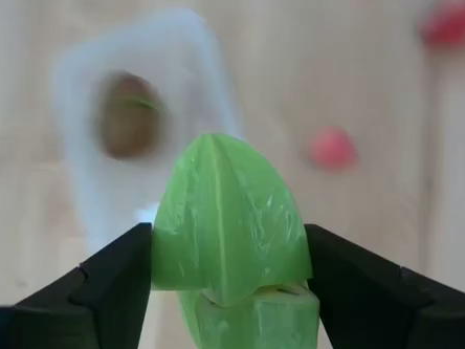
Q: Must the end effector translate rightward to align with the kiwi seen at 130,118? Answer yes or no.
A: no
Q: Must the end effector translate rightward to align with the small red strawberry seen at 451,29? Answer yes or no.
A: yes
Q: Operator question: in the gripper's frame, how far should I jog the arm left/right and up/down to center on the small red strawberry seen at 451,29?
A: Shift 0.171m right and 0.077m up.
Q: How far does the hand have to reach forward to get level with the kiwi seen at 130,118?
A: 0.150m more.
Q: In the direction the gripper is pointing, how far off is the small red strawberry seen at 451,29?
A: Still 0.172m.
